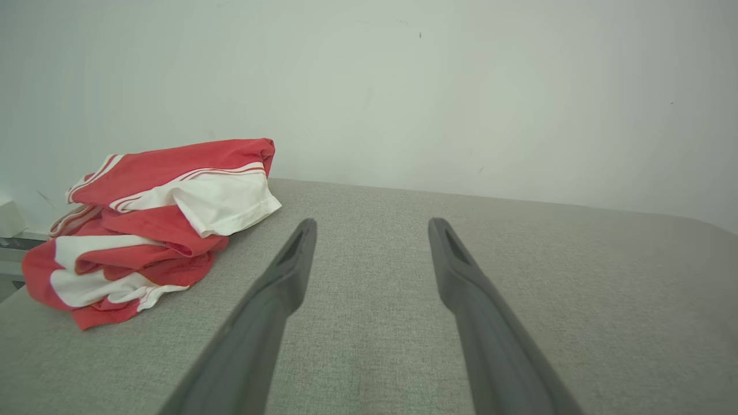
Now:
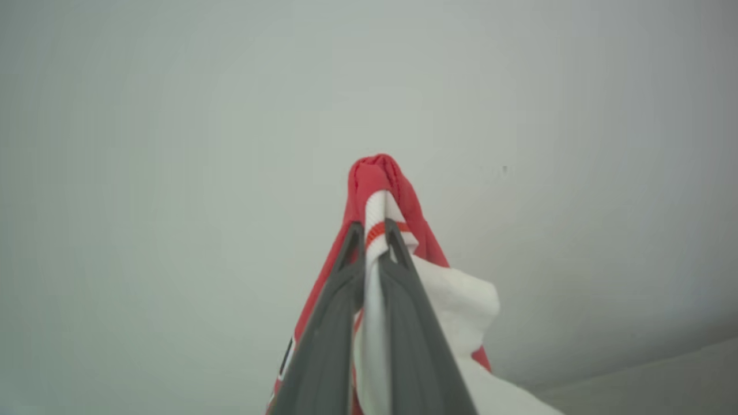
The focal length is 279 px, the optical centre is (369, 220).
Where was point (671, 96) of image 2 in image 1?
[550, 21]
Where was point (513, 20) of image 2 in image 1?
out of view
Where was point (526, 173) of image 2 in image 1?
[441, 38]
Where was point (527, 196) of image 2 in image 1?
[437, 56]
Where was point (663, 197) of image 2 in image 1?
[521, 94]
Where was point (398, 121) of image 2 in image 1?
out of view
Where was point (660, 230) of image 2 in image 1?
[513, 118]
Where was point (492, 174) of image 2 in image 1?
[419, 29]
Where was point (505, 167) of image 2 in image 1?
[429, 27]
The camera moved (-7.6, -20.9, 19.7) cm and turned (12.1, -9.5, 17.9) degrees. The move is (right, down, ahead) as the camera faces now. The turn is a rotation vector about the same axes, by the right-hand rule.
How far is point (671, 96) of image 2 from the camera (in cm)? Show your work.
Same point in image 1: (550, 21)
Lens distortion: too large to triangulate
Depth by eye ~ 32.8 cm
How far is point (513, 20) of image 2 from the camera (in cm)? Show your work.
Same point in image 1: out of view, so can't triangulate
Depth by eye ~ 31.5 cm
